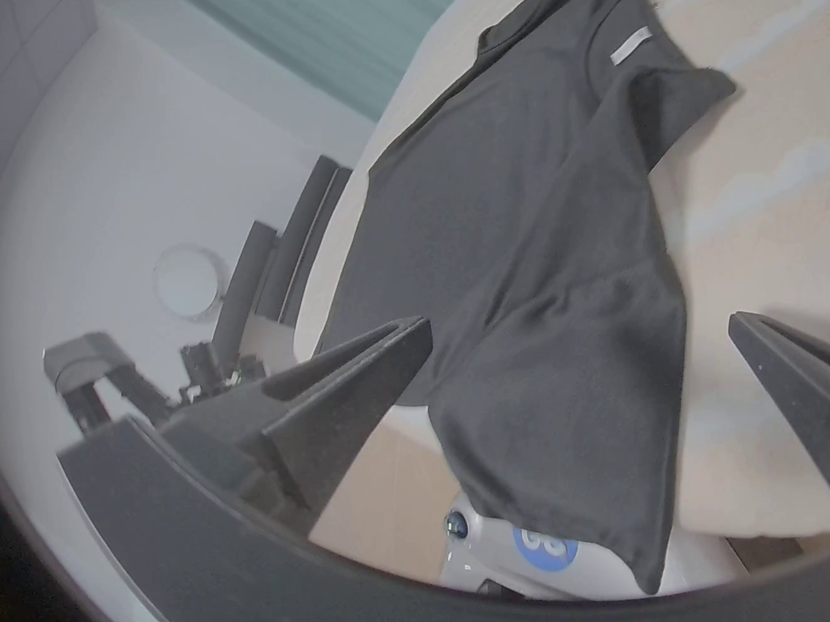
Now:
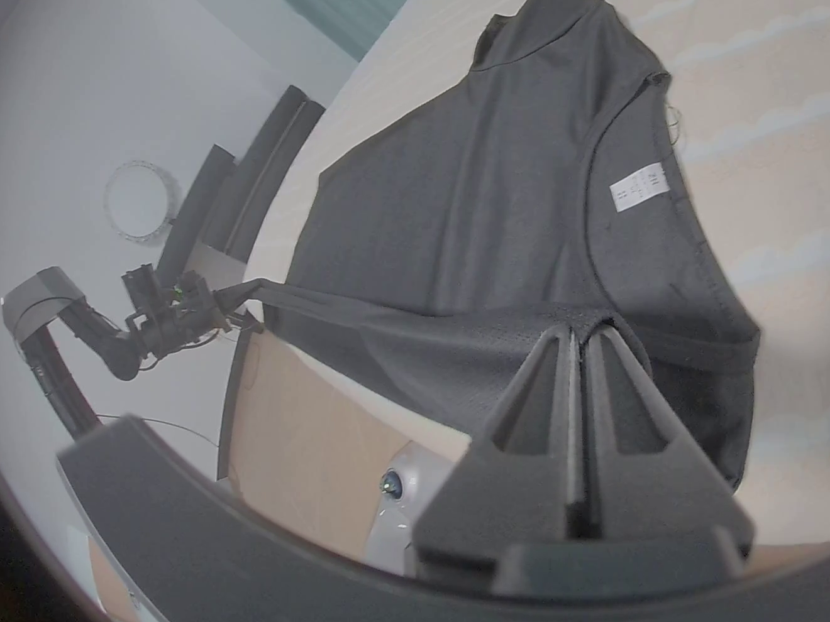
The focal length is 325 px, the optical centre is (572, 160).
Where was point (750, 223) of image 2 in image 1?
[780, 125]
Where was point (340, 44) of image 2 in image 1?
[360, 112]
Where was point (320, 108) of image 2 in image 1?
[350, 170]
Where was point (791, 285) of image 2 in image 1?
out of view
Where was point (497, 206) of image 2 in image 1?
[514, 192]
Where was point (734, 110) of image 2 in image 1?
[733, 30]
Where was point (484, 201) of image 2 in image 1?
[501, 192]
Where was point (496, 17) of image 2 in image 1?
[492, 30]
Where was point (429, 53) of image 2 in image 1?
[438, 86]
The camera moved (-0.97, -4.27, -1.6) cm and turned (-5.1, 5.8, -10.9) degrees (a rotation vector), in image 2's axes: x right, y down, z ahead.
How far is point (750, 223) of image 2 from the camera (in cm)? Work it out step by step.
Match in image 1: (780, 125)
Lens distortion: too large to triangulate
Depth ≈ 15.1 cm
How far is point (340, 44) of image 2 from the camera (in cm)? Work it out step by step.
Match in image 1: (360, 112)
Lens distortion: too large to triangulate
Depth ≈ 218.8 cm
